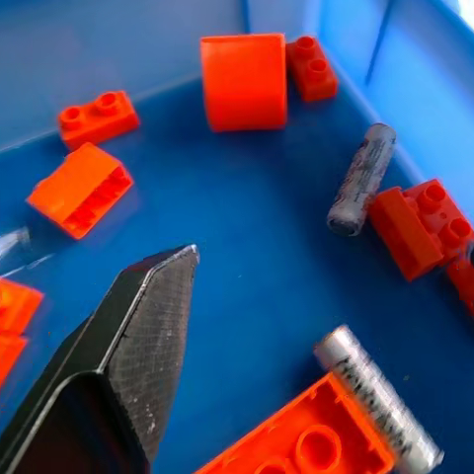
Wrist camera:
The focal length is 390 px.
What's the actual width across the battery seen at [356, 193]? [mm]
15 millimeters

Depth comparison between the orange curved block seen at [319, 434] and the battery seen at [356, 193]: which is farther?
The battery

